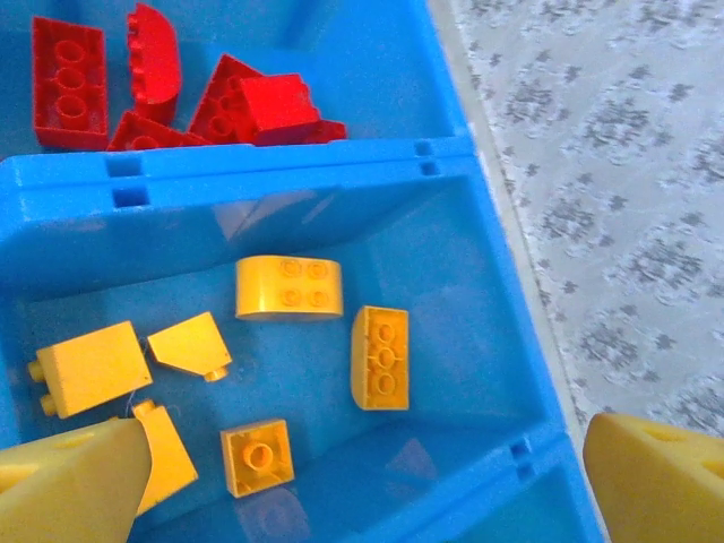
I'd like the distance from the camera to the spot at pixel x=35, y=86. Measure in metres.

Looks like 0.224 metres.

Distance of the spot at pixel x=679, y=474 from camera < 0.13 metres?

Yes.

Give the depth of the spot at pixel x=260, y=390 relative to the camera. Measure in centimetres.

26.2 centimetres from the camera.

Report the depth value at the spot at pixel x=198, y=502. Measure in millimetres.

It's about 233 millimetres away.

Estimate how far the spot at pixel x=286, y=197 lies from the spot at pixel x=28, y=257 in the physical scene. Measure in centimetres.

roughly 9.7 centimetres

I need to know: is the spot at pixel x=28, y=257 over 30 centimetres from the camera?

No.

